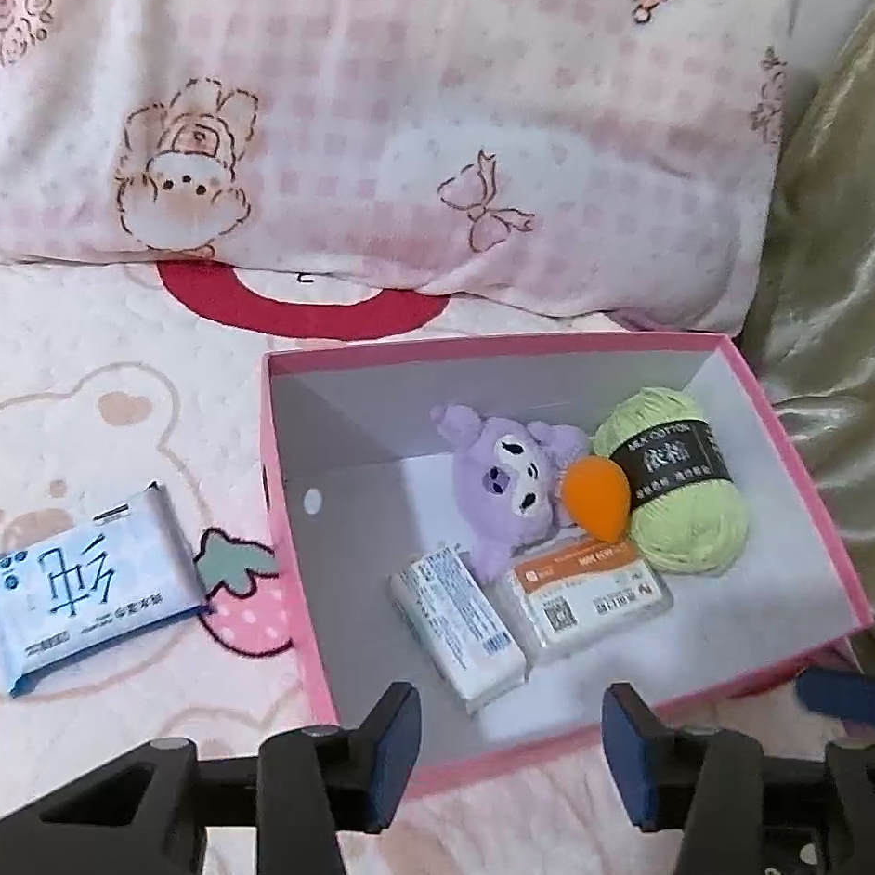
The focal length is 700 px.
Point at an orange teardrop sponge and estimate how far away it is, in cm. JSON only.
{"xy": [596, 489], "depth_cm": 39.3}
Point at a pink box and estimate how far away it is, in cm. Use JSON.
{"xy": [354, 451], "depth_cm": 40.2}
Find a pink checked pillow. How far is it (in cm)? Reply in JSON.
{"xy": [560, 137], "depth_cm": 42.8}
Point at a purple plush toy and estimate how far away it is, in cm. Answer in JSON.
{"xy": [508, 464], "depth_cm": 39.6}
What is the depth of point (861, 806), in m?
0.074
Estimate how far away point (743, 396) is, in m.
0.409
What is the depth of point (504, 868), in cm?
32.7
